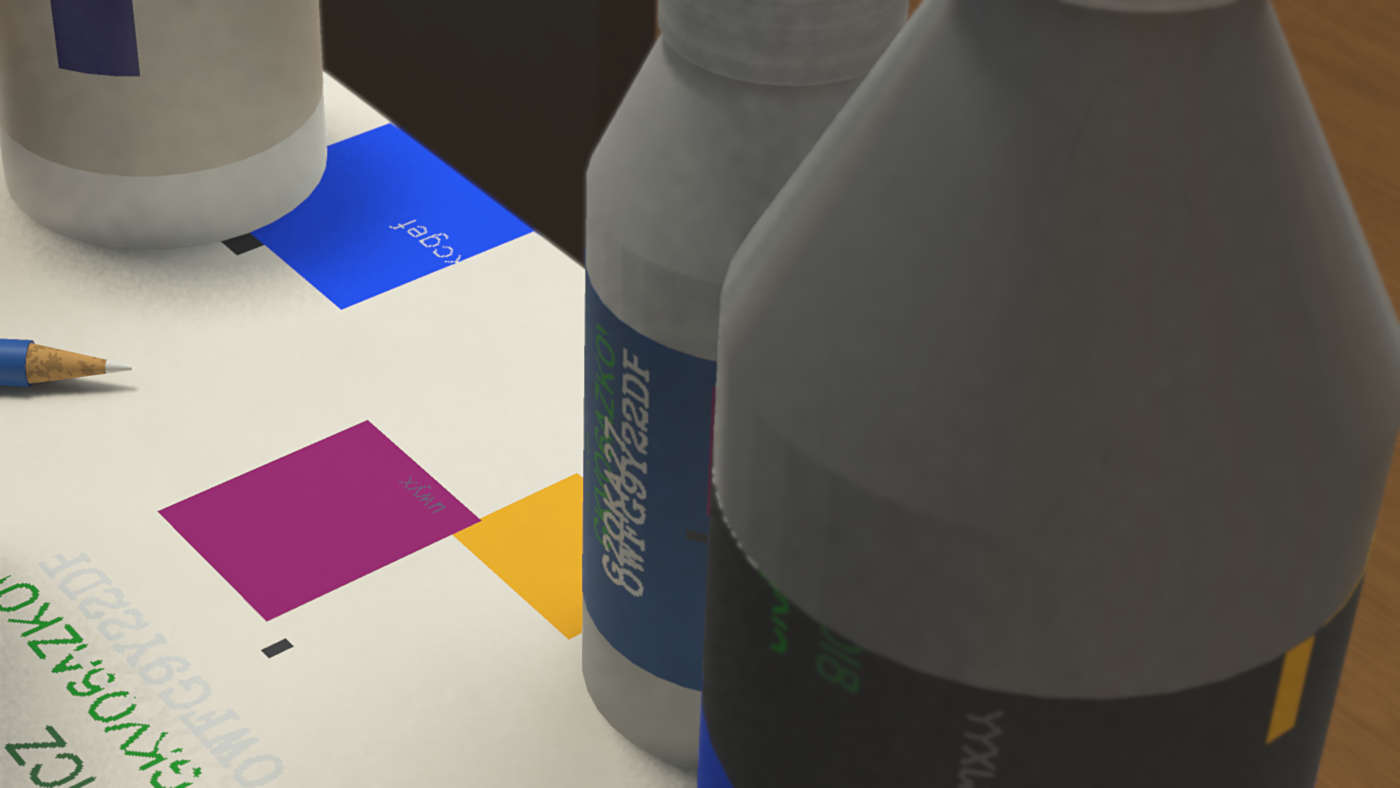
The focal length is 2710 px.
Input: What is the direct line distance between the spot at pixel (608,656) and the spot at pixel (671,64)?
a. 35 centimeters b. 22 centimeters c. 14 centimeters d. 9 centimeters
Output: d
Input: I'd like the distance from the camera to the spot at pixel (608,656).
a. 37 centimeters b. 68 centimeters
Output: a
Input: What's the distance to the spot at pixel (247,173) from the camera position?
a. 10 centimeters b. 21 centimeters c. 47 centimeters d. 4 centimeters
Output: c
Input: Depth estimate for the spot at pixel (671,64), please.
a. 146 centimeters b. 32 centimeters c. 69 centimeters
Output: b
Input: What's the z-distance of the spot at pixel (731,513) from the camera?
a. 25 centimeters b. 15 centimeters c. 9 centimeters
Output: a
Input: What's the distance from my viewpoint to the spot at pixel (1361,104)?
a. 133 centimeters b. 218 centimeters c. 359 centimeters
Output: b
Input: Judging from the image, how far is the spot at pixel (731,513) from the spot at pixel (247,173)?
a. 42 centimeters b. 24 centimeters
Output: b
